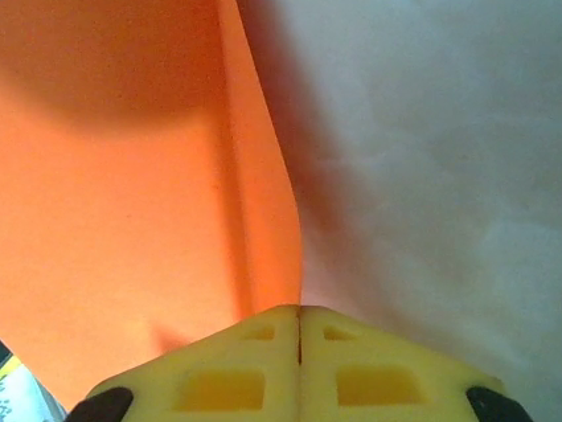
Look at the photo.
What distance along the pointing axis separates the jaws from the paper at (x=77, y=154)? The paper at (x=77, y=154): 3.0 centimeters.
Hey, is the hand aimed at the paper at (x=77, y=154) to within about 4 centimeters? no
